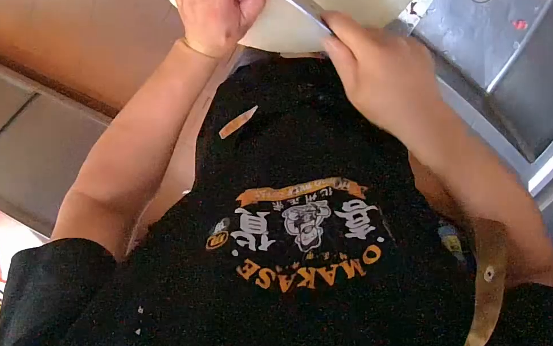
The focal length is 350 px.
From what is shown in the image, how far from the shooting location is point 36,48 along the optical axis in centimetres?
111.0

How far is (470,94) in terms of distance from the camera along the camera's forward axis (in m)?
0.772

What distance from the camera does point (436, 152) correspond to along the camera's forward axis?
306 millimetres

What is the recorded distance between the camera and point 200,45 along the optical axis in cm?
36.9

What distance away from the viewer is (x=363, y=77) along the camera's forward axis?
0.303m

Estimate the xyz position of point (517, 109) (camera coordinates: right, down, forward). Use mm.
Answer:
(697, -153, 804)

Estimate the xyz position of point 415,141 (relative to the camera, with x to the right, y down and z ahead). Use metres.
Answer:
(0.129, -0.026, 0.302)

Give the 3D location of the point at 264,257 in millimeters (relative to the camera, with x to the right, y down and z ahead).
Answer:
(-7, 65, 266)

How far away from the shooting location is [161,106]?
0.364 m

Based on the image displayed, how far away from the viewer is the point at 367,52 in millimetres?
292

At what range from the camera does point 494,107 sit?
0.788 metres

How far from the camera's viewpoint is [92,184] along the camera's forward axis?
1.084 feet
